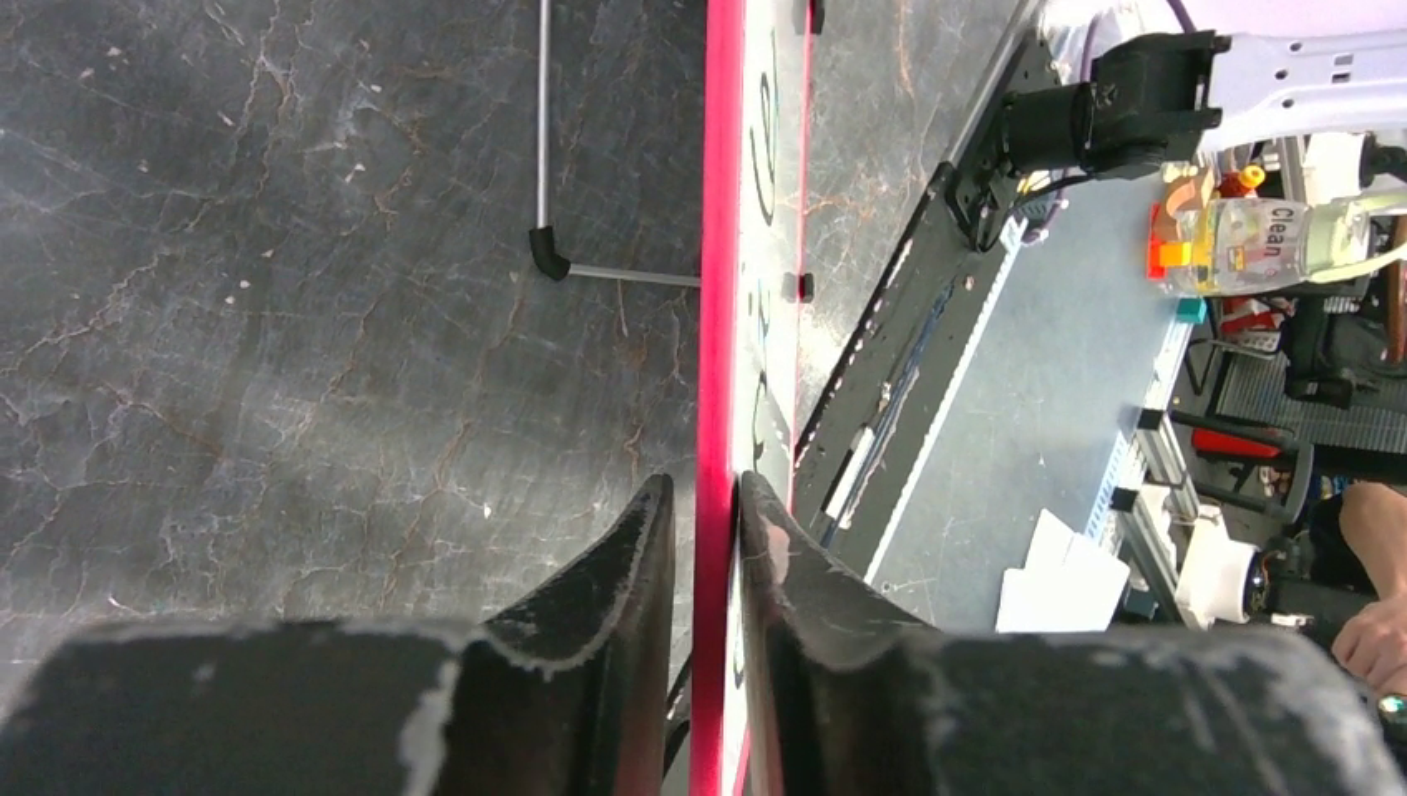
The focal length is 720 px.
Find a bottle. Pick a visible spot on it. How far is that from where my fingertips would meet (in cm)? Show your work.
Where the fingertips would meet: at (705, 491), depth ≈ 14.9 cm
Bottle: at (1253, 247), depth ≈ 83.1 cm
Ahead = object depth - fingertip depth = 83.1 - 14.9 = 68.2 cm
Right of the fingertips ≈ 63.3 cm
Down from the fingertips ≈ -19.8 cm
Straight-line distance = √(ahead² + right² + down²) = √(68.2² + 63.3² + (-19.8)²) = 95.1 cm
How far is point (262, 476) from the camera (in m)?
0.262
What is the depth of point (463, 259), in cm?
30.4
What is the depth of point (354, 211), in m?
0.273
